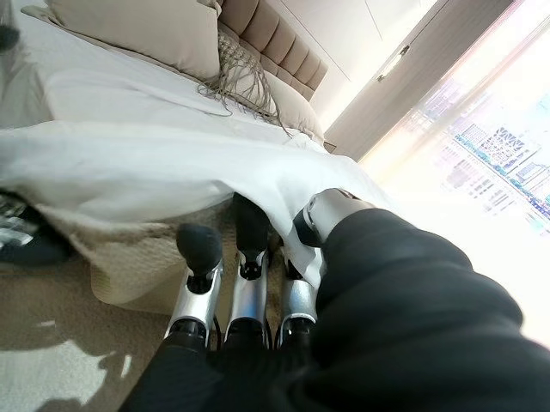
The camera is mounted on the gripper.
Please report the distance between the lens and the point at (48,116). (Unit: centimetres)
Around 50.1 centimeters.
